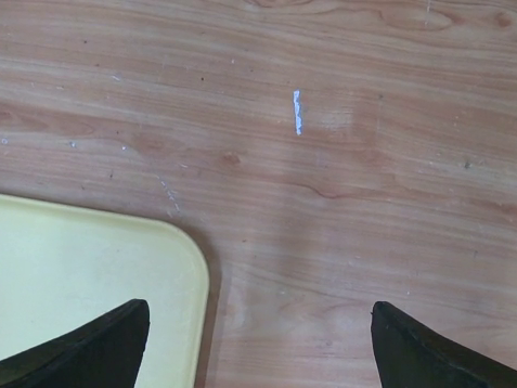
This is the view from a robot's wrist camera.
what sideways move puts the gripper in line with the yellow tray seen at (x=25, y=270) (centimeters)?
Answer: Roughly 14 centimetres to the left for the yellow tray.
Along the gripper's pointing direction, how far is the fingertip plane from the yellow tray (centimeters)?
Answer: The yellow tray is 7 centimetres ahead.
